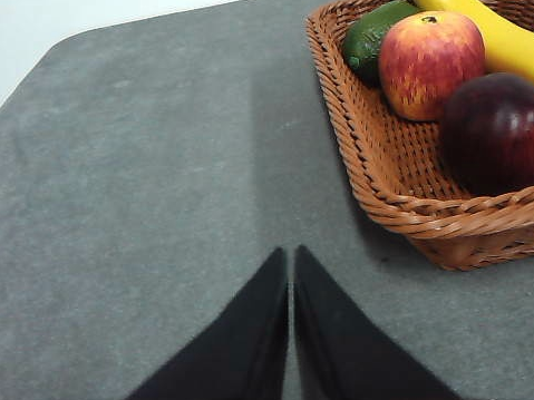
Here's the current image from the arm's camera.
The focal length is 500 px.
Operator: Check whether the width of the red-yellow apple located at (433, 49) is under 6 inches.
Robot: Yes
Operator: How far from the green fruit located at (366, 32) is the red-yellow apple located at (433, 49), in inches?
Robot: 3.1
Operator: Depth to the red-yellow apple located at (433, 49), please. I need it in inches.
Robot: 12.4
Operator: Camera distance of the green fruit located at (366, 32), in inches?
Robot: 15.1
